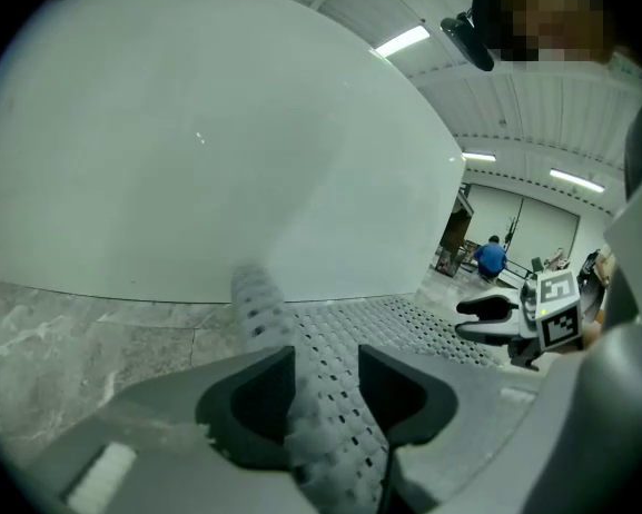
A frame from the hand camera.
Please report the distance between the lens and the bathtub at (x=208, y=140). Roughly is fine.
Its depth is about 17 cm.
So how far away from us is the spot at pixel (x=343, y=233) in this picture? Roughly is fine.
Its depth is about 34 cm.
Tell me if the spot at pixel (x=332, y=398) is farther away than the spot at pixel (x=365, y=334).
no
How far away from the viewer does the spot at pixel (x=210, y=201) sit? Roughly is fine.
It's roughly 21 cm from the lens.
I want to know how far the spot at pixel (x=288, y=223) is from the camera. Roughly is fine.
27 cm from the camera.
